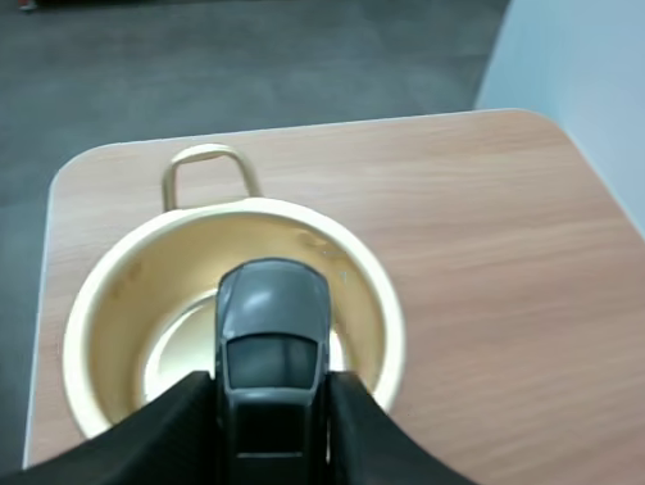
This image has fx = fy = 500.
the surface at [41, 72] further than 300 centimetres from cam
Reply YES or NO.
NO

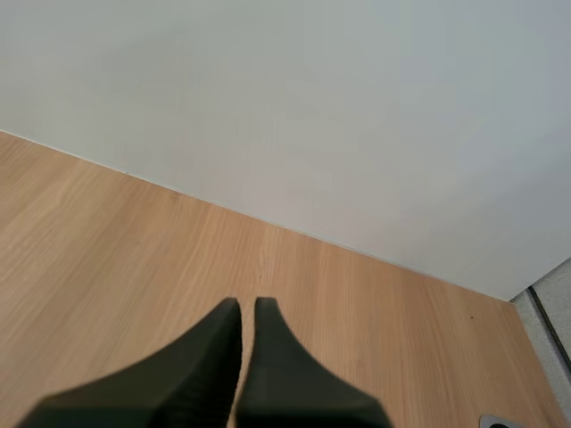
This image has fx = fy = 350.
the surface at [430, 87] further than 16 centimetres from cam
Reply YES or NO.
YES

